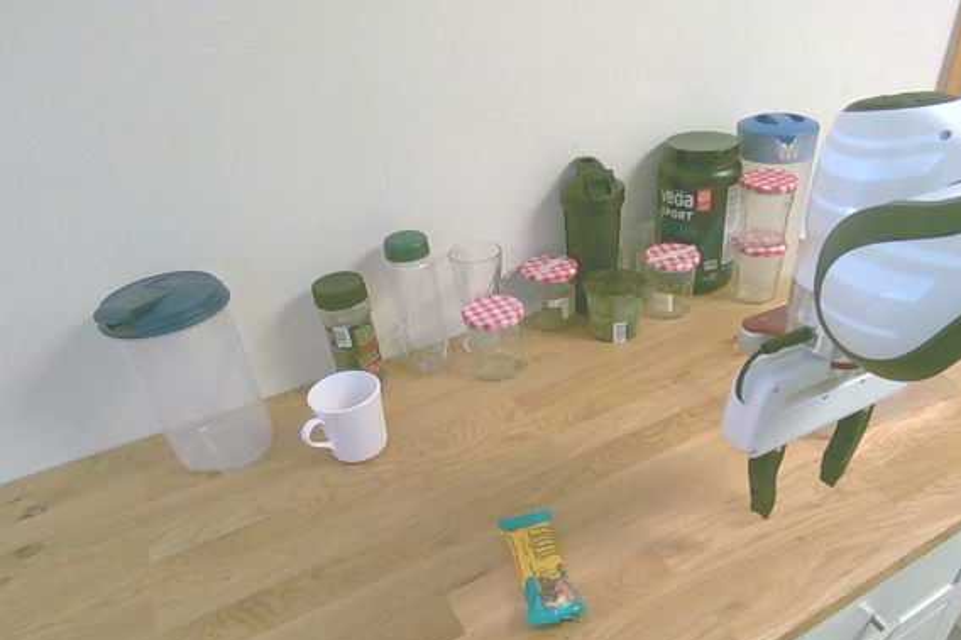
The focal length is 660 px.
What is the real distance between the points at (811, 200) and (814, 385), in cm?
14.0
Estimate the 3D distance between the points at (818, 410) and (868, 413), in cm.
9.0
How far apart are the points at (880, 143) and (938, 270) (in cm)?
13.2
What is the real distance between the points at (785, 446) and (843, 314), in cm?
20.1
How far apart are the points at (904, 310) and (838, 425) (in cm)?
28.6
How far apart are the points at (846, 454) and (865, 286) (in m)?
0.297
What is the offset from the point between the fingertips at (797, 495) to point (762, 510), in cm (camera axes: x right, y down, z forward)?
-4.1, 1.1, -2.4
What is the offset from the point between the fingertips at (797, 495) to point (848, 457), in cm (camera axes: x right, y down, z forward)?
4.3, -3.6, -1.0
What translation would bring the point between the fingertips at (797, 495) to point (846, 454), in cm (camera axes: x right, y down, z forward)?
3.9, -3.9, -1.5
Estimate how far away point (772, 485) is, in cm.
57.3
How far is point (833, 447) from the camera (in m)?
0.623
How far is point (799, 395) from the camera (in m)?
0.518
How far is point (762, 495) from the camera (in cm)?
59.1
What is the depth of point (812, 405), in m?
0.529
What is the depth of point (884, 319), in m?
0.354
